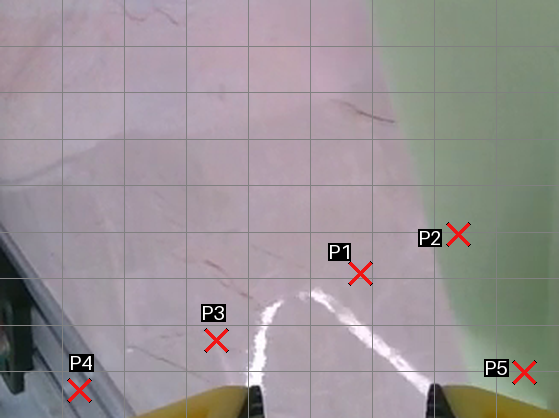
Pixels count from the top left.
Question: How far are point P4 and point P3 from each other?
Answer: roughly 14 centimetres

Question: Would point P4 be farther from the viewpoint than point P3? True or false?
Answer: true

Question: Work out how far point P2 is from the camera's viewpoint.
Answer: roughly 12 centimetres

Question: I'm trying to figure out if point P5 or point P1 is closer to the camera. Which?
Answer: point P5

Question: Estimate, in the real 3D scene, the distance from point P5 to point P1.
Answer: roughly 4 centimetres

